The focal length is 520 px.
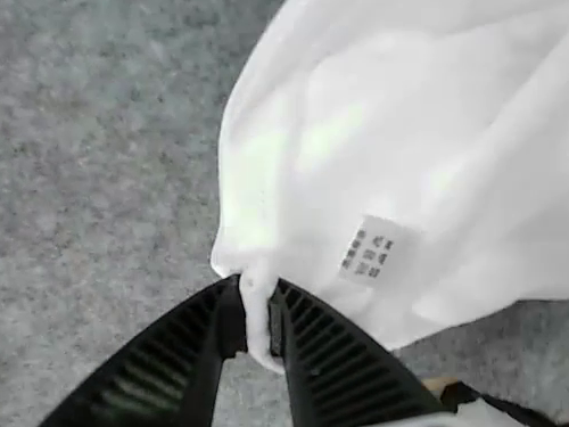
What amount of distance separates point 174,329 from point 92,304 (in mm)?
83

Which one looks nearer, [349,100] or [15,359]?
[349,100]

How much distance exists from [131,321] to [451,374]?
0.125 metres

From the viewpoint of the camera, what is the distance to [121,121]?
138 millimetres

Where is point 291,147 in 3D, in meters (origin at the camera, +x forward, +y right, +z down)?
(0.140, 0.002, -0.018)

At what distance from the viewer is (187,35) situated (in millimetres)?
127

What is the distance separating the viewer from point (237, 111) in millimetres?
136

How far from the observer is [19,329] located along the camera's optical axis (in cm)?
17.9

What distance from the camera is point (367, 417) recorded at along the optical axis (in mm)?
84

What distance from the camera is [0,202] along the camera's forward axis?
0.492 feet

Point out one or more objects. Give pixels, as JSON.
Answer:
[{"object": "small sewn label", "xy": [368, 249]}]

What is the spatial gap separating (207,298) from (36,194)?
6.8 centimetres

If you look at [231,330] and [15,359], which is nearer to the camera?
[231,330]

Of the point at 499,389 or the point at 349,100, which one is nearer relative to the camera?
the point at 349,100

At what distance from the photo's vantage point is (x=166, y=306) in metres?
0.177

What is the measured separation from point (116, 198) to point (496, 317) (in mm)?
140

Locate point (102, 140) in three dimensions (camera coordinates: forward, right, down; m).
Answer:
(0.141, -0.050, -0.020)

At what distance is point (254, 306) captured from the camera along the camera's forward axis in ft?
0.397
